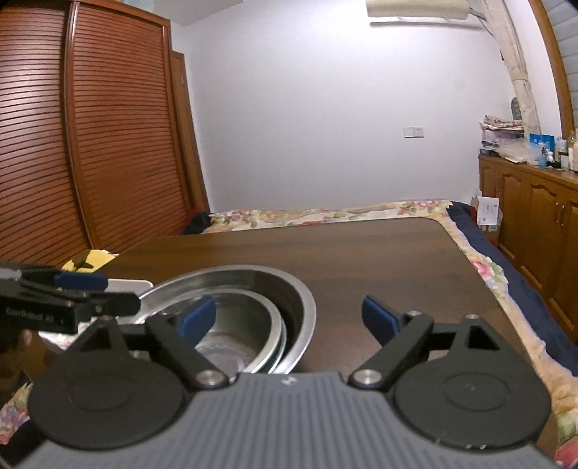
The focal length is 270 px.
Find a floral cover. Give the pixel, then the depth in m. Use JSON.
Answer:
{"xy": [325, 213], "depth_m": 1.462}

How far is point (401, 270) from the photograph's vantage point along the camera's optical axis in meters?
0.294

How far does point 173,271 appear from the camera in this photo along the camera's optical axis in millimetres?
392

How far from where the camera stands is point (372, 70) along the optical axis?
1705 mm

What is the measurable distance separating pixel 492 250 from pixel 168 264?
101.9 cm

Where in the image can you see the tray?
[126,286]

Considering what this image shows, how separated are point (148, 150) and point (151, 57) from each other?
21.58 inches

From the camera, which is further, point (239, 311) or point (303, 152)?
point (303, 152)

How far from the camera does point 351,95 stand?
1.825 metres

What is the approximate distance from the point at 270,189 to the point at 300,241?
1.901 metres

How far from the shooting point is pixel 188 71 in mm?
2061

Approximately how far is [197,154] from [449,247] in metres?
2.368

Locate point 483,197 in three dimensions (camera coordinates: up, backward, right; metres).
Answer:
(0.287, -1.552, 1.395)

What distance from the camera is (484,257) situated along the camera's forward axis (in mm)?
733

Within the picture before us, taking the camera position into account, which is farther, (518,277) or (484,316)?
(518,277)

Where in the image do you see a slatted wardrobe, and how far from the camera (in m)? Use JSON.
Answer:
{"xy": [108, 144], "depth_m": 0.879}

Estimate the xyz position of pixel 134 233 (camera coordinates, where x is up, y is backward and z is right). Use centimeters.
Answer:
(1.7, -104.8, -69.7)

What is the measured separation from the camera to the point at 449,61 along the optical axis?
1483 mm

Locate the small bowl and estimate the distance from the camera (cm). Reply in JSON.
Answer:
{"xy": [252, 314], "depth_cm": 17.5}

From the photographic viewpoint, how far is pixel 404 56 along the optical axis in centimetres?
158.6

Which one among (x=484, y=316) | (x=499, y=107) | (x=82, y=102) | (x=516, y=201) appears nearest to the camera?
(x=484, y=316)
